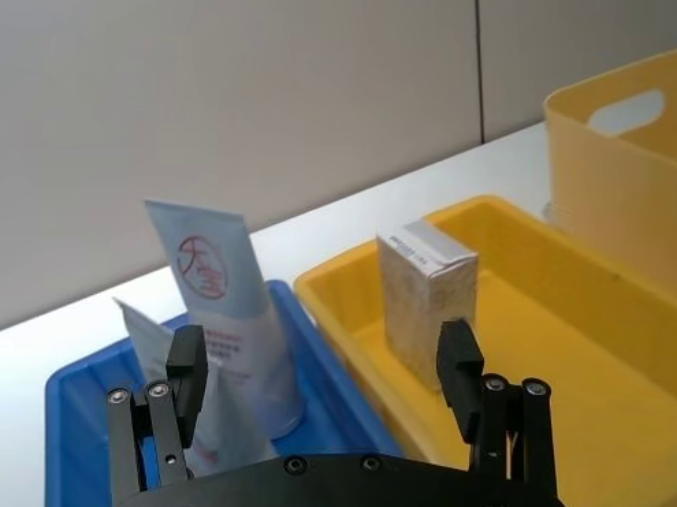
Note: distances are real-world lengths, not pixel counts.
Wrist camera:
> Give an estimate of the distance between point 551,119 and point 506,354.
18.7 centimeters
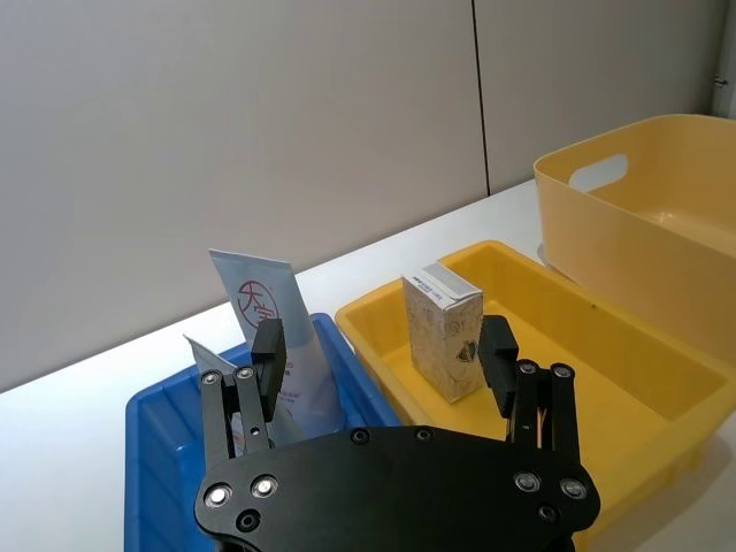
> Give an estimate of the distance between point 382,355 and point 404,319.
4.1 centimeters
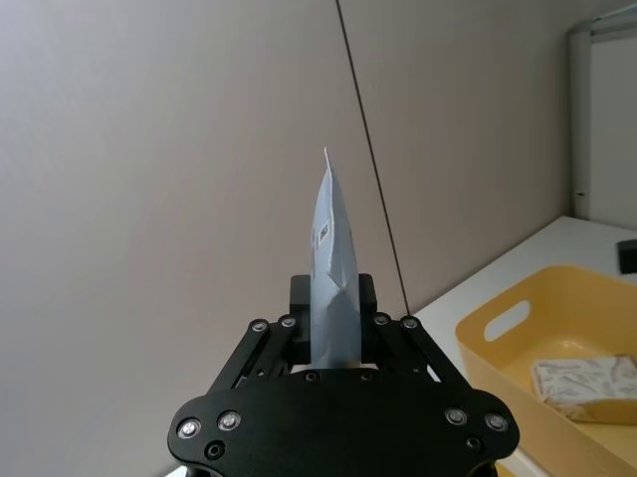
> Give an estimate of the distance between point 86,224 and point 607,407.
53.9 centimeters
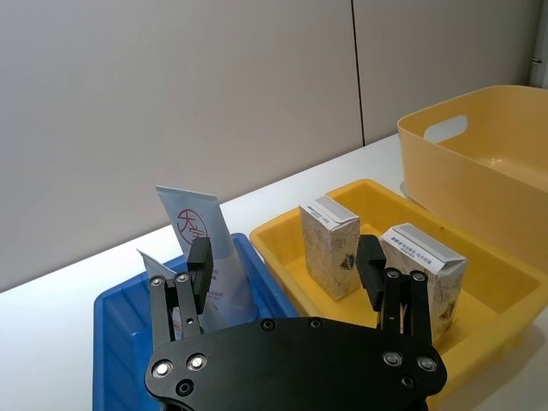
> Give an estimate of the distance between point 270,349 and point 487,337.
20.5 centimeters
